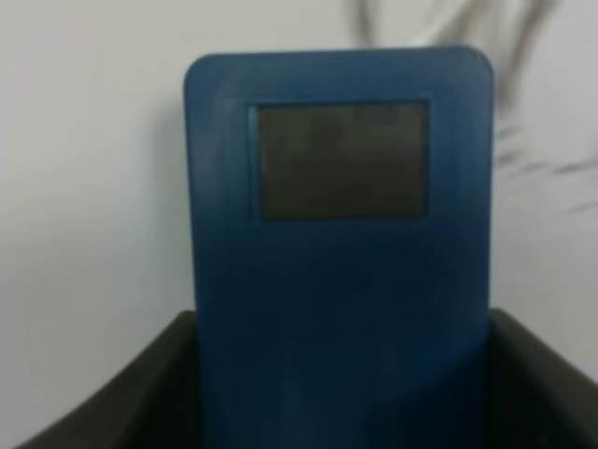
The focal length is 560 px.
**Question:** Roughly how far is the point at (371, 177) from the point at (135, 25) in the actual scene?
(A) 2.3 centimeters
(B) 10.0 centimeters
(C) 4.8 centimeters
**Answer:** B

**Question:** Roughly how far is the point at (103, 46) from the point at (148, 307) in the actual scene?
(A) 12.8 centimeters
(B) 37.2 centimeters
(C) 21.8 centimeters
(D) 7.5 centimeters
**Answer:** D

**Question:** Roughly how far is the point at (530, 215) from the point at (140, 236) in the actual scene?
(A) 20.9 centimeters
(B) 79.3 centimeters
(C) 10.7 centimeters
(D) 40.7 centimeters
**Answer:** C

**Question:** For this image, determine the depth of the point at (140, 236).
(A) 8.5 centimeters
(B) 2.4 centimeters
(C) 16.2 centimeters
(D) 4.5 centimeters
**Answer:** C

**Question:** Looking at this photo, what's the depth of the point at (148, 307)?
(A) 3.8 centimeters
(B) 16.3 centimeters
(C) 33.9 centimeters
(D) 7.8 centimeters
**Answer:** B

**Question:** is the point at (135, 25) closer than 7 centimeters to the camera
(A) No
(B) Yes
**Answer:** A

